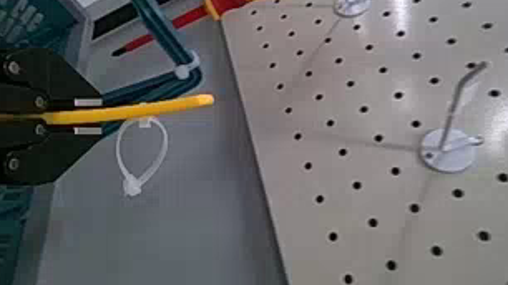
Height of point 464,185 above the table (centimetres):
3
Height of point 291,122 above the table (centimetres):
3
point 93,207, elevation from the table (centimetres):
0
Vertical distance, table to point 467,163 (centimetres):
3
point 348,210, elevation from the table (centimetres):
3
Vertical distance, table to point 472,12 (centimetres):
3
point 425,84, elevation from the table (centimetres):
3
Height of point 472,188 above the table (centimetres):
3
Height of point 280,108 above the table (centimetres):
3
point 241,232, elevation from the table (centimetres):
0
